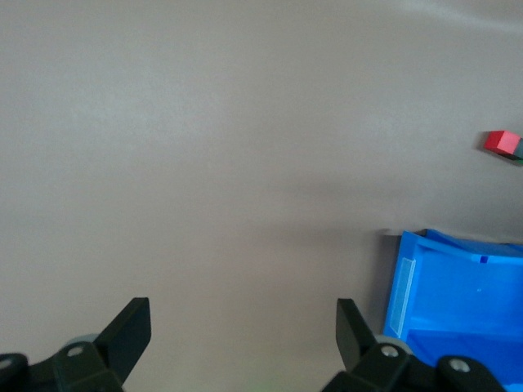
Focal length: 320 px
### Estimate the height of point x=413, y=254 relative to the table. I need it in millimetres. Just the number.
63

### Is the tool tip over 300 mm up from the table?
yes

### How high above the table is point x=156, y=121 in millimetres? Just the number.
0

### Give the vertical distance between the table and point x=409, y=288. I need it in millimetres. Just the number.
67

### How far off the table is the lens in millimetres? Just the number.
603

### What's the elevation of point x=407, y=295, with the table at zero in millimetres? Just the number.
66

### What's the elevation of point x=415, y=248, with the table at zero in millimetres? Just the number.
64

